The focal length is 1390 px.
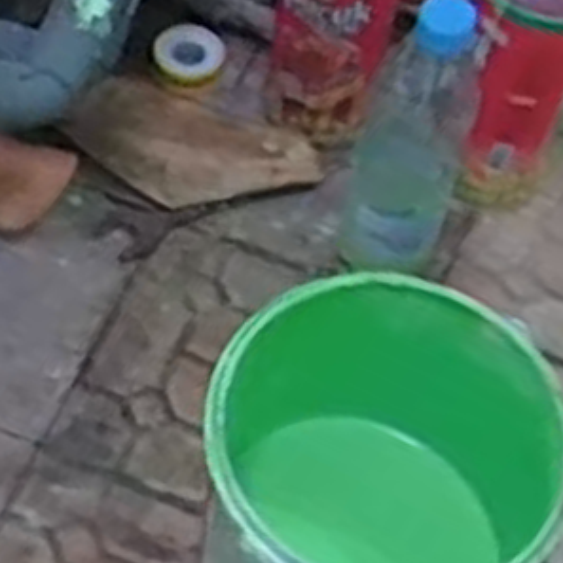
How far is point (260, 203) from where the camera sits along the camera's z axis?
1.005 metres

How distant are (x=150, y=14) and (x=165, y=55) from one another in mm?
38

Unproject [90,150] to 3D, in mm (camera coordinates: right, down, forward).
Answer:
(-139, -95, 1001)

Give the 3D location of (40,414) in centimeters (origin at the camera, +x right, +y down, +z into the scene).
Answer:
(-15.6, 8.6, 89.2)

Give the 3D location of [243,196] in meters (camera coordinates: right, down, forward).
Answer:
(-0.028, -0.062, 1.004)

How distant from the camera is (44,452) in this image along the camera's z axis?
87.5 cm

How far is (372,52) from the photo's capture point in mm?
970

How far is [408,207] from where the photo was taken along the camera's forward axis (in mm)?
897

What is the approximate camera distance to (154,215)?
979mm

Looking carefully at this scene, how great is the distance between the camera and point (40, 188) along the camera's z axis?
3.200 ft

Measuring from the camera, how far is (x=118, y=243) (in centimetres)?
97.1

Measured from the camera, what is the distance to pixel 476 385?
779 millimetres

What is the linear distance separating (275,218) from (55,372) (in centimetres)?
20.0

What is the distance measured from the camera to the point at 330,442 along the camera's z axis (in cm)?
84.8
